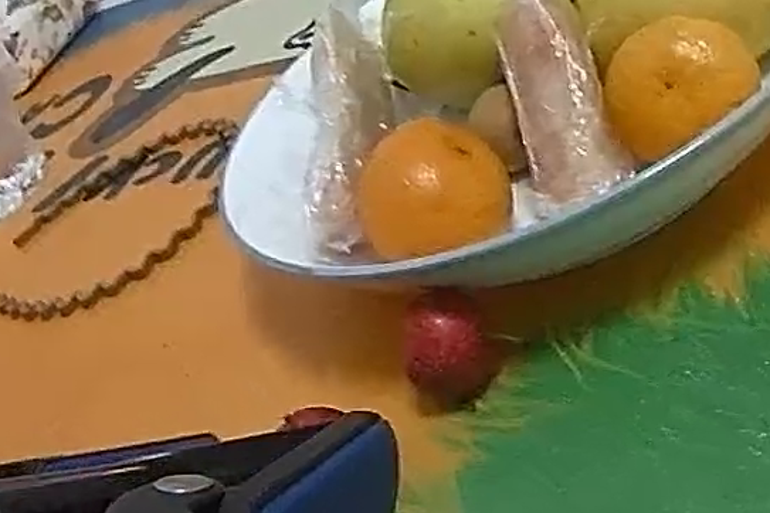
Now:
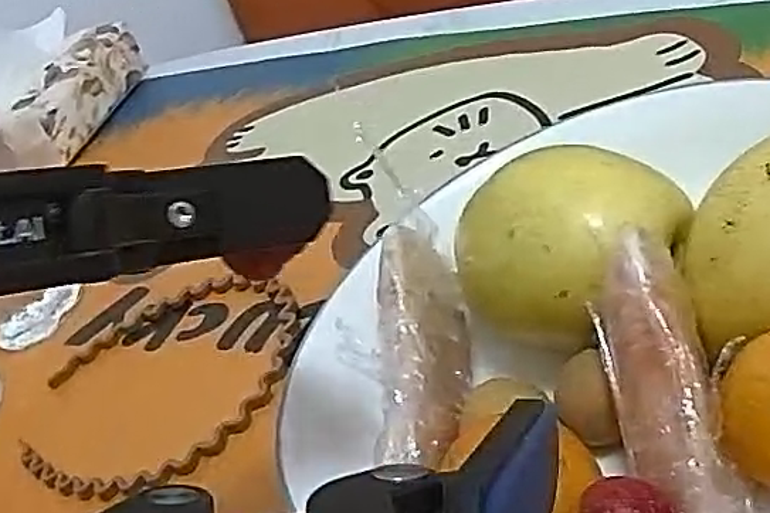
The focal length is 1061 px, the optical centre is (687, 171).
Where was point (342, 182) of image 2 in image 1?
[284, 45]
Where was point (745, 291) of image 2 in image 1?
[626, 7]
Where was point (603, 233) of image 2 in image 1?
out of view
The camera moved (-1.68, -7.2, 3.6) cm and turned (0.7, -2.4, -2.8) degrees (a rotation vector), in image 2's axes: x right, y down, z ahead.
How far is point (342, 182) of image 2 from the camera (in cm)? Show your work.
Same point in image 1: (284, 45)
Lens distortion: too large to triangulate
Depth ≈ 48.2 cm
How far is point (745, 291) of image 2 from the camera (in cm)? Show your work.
Same point in image 1: (626, 7)
Lens distortion: small
Without the rotation = (626, 7) rotated by (-0.7, 2.4, 2.8) degrees = (678, 19)
Disparity in y = 19 − 291 = -272 px
Pixels from centre = 19 − 171 = -152 px
Depth = (focal length × move down − pixels from centre × move ahead) / disparity = (1061 × (-7.2) − (-152) × 3.6) / (-272) = (-7639.2 − (-547.2)) / (-272) = -7092 / (-272) = 26.1 cm
